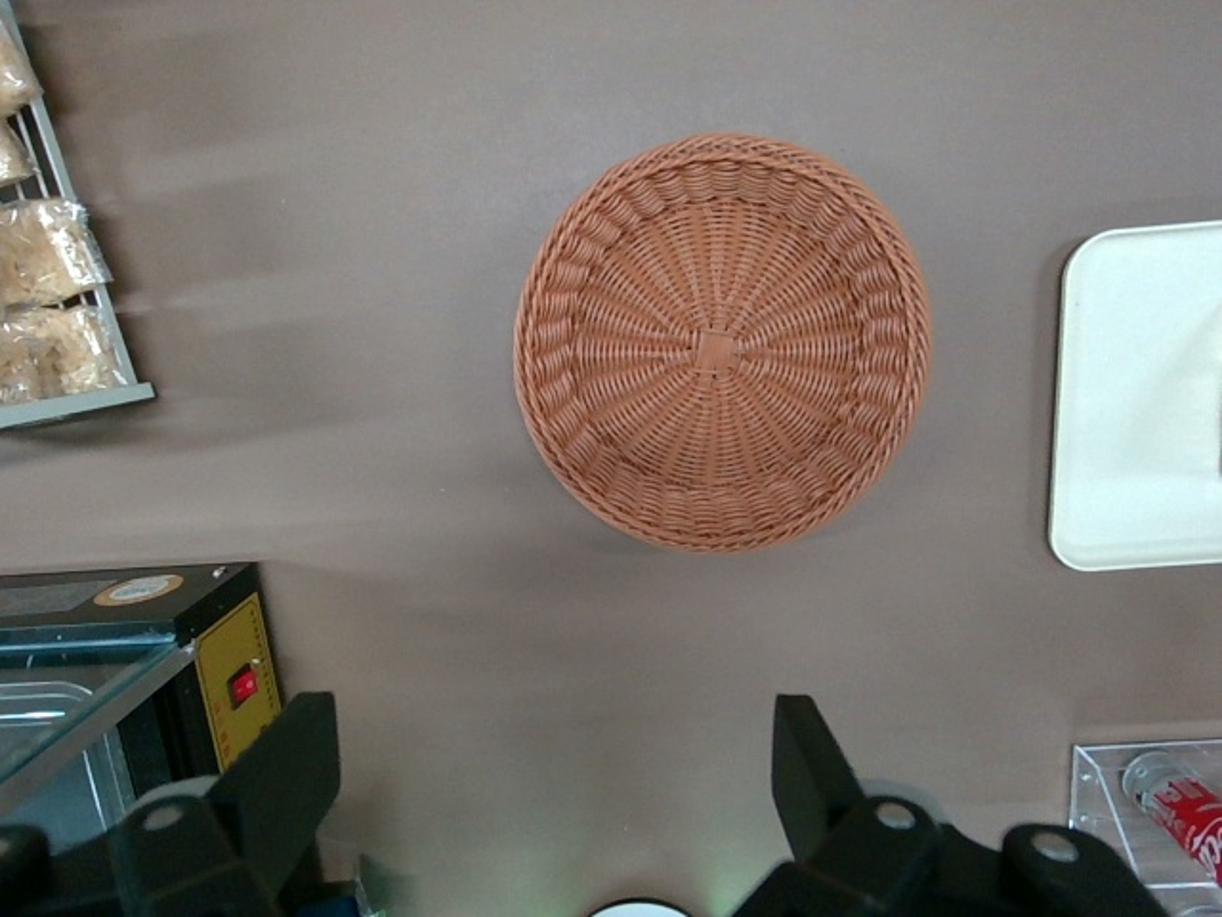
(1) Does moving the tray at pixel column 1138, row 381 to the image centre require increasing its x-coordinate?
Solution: no
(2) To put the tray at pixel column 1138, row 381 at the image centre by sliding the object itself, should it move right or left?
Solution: left
